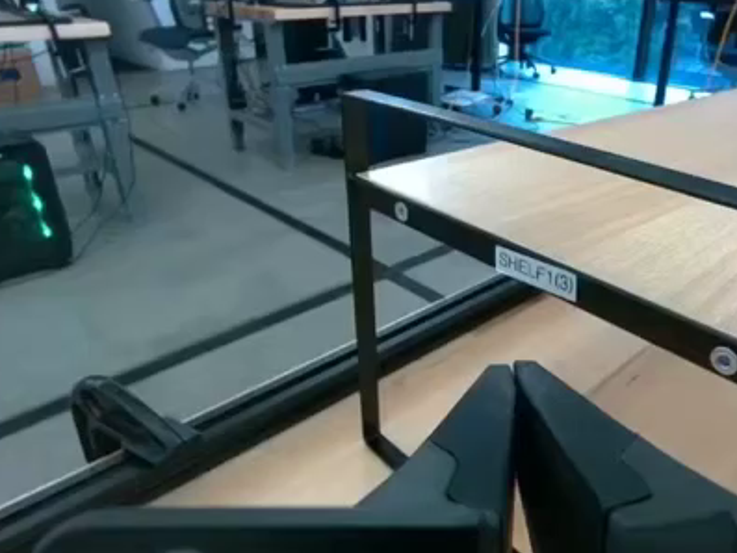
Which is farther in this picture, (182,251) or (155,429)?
(182,251)

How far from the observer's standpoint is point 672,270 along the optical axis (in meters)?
0.167

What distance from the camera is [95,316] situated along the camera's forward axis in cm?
220.7

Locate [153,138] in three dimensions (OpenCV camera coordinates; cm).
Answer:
(-142.2, -92.5, 427.5)

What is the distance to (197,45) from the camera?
4.058 meters

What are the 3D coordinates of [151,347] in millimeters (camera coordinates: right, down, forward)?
(-674, 227, 2002)

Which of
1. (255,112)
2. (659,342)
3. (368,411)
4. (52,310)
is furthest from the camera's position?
(255,112)

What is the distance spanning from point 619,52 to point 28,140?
13.675 feet

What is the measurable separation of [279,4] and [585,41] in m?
2.853

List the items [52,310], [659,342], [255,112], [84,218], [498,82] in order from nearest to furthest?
[659,342], [52,310], [84,218], [255,112], [498,82]

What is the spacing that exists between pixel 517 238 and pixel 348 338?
5.911 ft

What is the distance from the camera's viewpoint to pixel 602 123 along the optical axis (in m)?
0.334

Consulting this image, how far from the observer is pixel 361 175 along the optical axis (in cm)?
23.4

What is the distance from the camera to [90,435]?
334 mm

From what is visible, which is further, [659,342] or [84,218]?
[84,218]

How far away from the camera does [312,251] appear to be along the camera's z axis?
2.579 metres

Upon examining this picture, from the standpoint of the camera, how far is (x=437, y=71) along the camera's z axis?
360.7cm

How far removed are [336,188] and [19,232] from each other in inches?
56.09

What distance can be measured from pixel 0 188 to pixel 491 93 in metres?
3.438

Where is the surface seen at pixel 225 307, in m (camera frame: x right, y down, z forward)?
(-0.492, 0.109, 2.202)

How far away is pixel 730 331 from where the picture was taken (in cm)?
13.8

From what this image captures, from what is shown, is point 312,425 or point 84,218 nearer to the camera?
point 312,425

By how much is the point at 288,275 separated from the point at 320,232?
0.417 m
